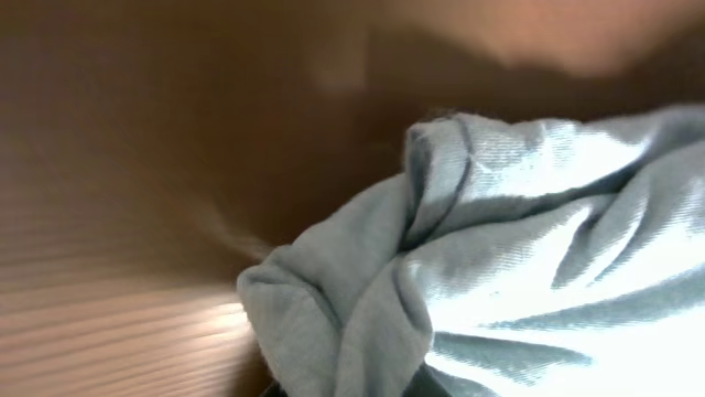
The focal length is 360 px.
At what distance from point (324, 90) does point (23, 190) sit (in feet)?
0.205

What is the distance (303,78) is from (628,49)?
0.307 ft

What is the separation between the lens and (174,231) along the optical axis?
0.082 m

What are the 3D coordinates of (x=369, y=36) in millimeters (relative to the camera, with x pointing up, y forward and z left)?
(35, 77, -3)

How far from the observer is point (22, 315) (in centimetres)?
7.9

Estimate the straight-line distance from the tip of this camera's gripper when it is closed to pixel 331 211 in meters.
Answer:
0.031

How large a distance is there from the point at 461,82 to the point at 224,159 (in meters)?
0.060

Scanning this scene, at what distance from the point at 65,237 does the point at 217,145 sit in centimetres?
3.7

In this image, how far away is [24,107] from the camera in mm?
63

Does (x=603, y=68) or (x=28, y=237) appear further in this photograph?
(x=603, y=68)

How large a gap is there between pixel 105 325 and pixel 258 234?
1.70 inches

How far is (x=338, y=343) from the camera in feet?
0.238

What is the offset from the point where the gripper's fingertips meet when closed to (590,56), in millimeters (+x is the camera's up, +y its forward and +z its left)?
(73, 3, -66)

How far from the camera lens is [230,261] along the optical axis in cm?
9.0

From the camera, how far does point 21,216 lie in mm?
70

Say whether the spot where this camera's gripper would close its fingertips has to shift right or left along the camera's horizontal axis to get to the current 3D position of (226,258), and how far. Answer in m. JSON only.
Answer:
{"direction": "left", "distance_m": 0.031}

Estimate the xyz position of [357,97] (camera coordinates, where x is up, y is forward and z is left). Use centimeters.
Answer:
(2.3, 8.2, 0.0)

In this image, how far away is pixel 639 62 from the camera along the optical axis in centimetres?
10.4

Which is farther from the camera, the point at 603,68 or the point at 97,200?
the point at 603,68

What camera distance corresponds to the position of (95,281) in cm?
8.1

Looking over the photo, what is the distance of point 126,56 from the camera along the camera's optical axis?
0.214 ft

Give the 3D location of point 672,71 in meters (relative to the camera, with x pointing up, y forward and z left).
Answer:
(0.040, 0.110, -0.098)

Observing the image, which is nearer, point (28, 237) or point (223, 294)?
point (28, 237)

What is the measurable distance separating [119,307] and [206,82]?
58 millimetres
